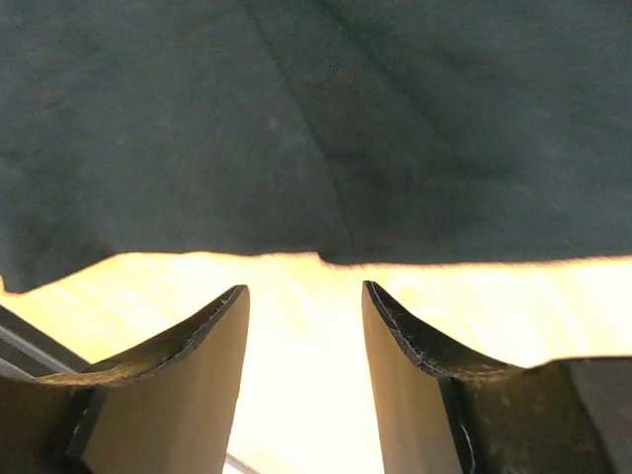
Distance of the point at (475, 154) from the lens, in centimetres? 14.0 cm
Let me check the distance from the point at (131, 175) to the point at (15, 195). I need it in centimetres. 5.7 cm
Find the distance between the point at (475, 154) and the point at (442, 88). I need it in centimetres. 2.7 cm
Does the gap between the lens and the point at (73, 141) exceed 20 cm? Yes or no? no
Roughly how far is the point at (199, 268) from the point at (73, 141) in the actual scene, in centimetres? 7.4 cm
How far back from the lens is the point at (199, 268), in centimetres? 18.7 cm
Going by depth from the camera, is the point at (117, 311) the nearer one relative to the point at (15, 195)? Yes or no? no
